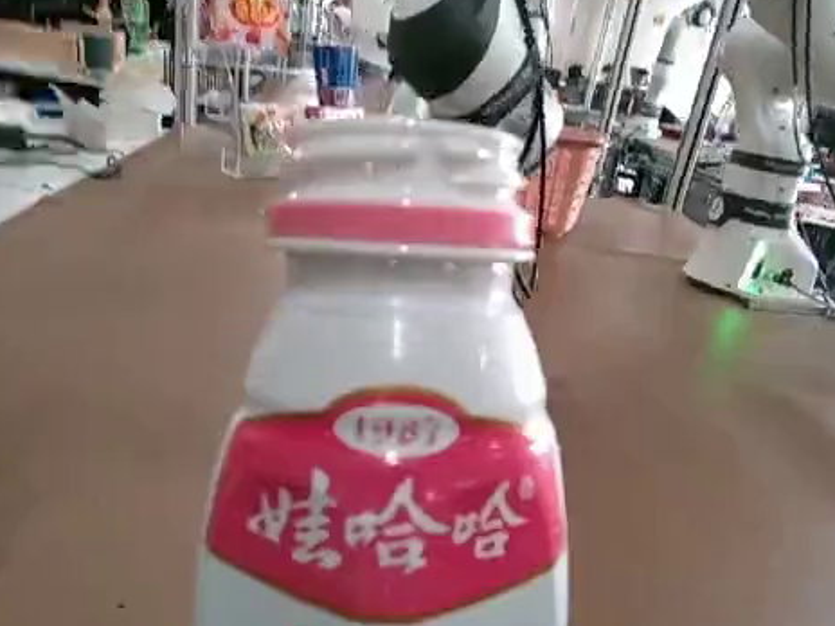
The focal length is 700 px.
Prompt: Work out how long the red-pink label located at (389, 508) is. (in mm)
Response: ~47 millimetres

Prompt: the red-pink label located at (389, 508) broader than 40 millimetres
Response: no

